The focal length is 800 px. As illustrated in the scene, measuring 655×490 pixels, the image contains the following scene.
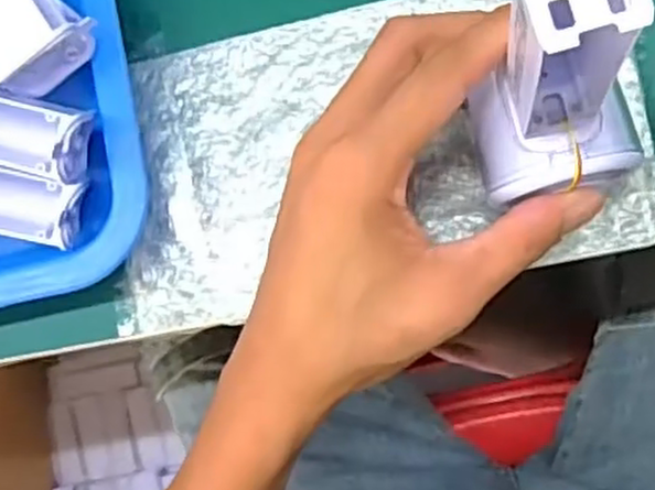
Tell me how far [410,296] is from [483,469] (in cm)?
28.6

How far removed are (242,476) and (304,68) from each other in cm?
16.6

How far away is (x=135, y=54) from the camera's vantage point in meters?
0.35

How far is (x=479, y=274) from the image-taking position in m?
0.27

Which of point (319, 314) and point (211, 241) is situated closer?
point (319, 314)

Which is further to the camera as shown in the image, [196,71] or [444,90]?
[196,71]

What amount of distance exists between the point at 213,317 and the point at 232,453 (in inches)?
2.40

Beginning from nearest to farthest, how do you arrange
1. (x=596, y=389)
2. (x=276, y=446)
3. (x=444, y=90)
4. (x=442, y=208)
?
1. (x=444, y=90)
2. (x=276, y=446)
3. (x=442, y=208)
4. (x=596, y=389)

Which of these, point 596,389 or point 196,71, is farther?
point 596,389

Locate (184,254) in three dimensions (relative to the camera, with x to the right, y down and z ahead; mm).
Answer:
(-59, 4, 340)

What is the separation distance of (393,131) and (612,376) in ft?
1.14

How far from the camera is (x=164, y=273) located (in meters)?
0.34

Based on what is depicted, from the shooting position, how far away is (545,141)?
26.7cm

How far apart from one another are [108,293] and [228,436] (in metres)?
0.09

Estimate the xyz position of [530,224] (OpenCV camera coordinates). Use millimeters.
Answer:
(70, -7, 272)

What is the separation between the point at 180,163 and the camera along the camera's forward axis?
0.34 meters

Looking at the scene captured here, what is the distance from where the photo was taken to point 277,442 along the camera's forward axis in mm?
293

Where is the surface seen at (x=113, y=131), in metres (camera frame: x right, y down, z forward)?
(-0.083, -0.045, 0.319)

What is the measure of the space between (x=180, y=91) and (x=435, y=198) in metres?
0.12

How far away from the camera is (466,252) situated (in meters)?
0.27

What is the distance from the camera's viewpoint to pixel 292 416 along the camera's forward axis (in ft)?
0.94

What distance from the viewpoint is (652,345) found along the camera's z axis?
1.717 feet

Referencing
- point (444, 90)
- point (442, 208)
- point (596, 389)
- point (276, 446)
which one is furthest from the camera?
point (596, 389)
